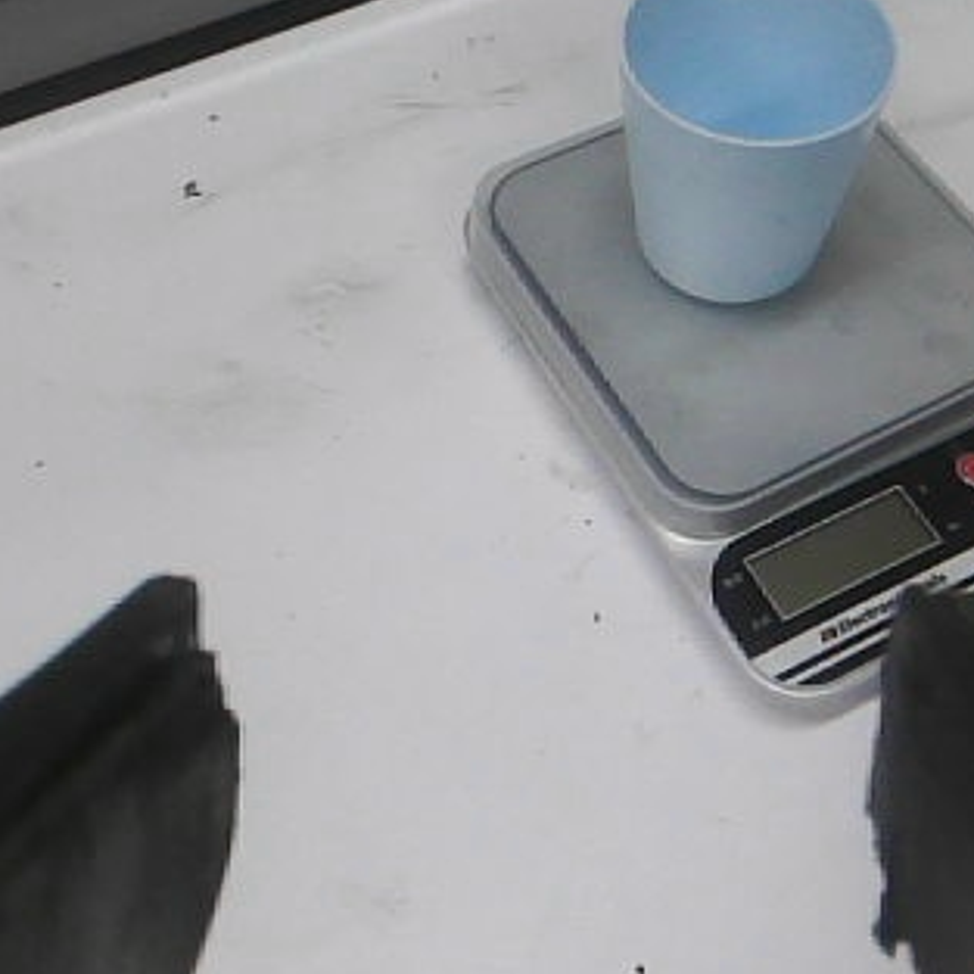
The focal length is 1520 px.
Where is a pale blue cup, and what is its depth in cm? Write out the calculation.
Location: (760, 54)
Edge pixels: (627, 127), (872, 127)
Apparent span = 872 − 627 = 245 px
Physical span ≈ 6.4 cm
Distance from the camera = focal length × physical span / apparent span = 1520 × 6.4 / 245 = 39.7 cm
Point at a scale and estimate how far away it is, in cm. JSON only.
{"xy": [835, 443], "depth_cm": 43.4}
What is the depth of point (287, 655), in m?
0.430
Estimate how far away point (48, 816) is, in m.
0.084
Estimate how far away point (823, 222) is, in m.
0.438
